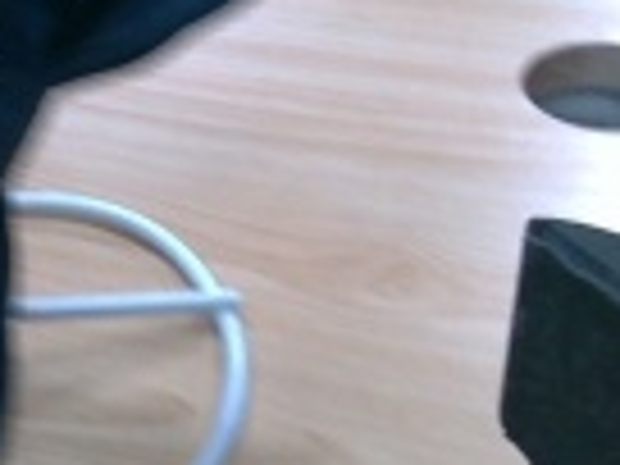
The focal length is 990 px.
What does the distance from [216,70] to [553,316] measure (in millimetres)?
266

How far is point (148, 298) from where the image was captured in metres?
0.255

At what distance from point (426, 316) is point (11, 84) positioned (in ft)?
0.491

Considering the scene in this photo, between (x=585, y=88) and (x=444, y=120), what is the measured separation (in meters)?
0.051

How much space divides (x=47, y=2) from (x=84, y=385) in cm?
12.8

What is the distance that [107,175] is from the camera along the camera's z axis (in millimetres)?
308

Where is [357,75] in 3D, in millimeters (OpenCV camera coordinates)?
(15, -54, 349)

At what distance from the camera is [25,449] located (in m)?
0.233

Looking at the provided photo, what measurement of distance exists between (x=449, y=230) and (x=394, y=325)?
0.040 m

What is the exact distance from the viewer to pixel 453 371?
0.255 metres

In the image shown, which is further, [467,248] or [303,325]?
[467,248]

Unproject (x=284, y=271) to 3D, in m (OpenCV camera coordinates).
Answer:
(-0.008, 0.011, 0.279)

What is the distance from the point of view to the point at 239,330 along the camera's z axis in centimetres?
25.6

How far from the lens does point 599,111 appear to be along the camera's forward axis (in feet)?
1.104

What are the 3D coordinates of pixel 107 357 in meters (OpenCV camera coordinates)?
(-0.053, 0.033, 0.254)

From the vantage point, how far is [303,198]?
0.301 metres

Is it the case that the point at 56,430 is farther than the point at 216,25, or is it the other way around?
the point at 216,25

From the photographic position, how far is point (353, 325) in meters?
0.264

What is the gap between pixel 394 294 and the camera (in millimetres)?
273

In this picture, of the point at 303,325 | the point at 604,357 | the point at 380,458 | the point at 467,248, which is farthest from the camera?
the point at 467,248

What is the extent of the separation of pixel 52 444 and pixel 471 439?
9.8cm

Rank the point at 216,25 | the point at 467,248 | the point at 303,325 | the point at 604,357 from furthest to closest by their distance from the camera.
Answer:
the point at 216,25
the point at 467,248
the point at 303,325
the point at 604,357
